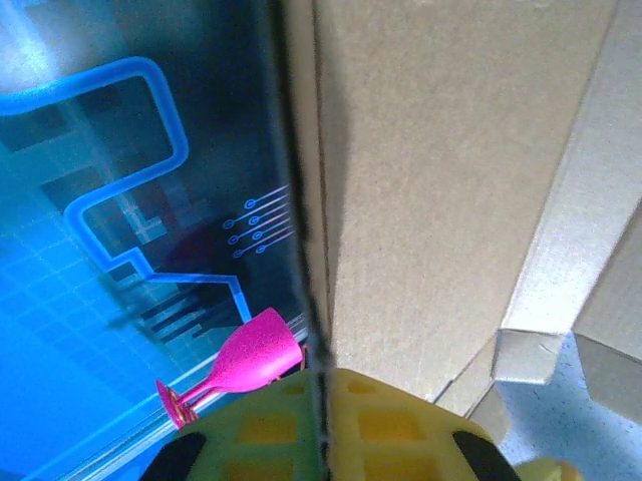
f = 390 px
Question: Is point [35, 105] less than 0.7 m from the camera? Answer in JSON.
Answer: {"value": true}

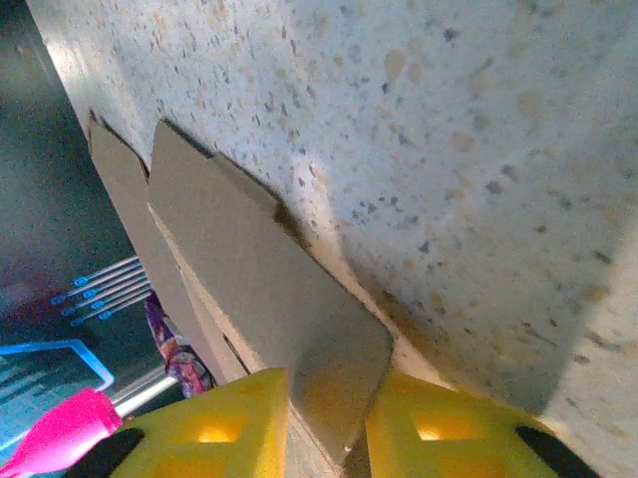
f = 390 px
Question: Is point [433, 394] less than 0.055 m from the camera? Answer in JSON.
Answer: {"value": false}

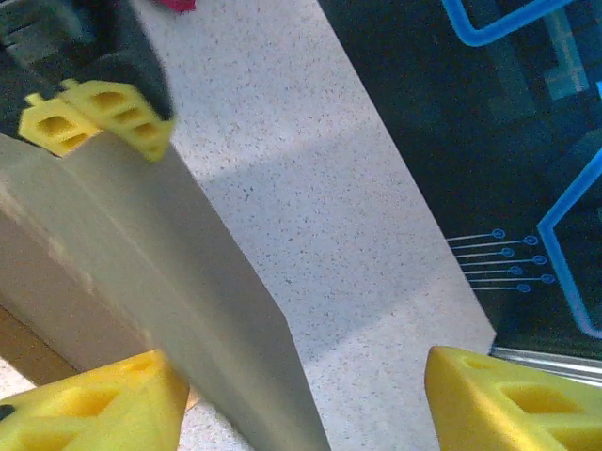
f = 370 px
Question: Is point [381, 50] less than 0.7 m from the camera? Answer in JSON.
Answer: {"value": true}

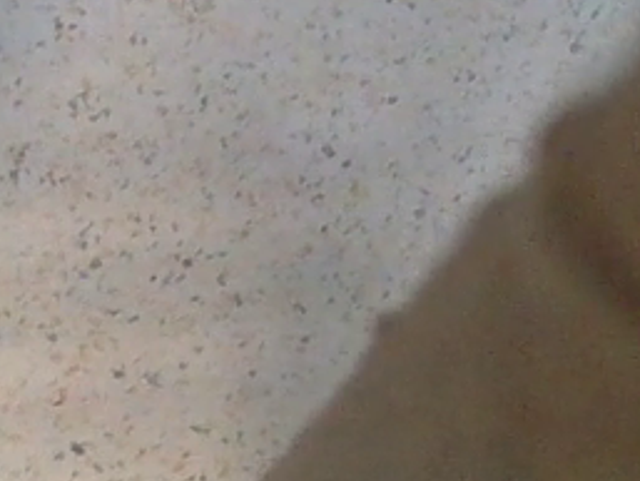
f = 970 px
Question: Is point [367, 208] less than 0.2 m from the camera? Answer in JSON.
Answer: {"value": false}

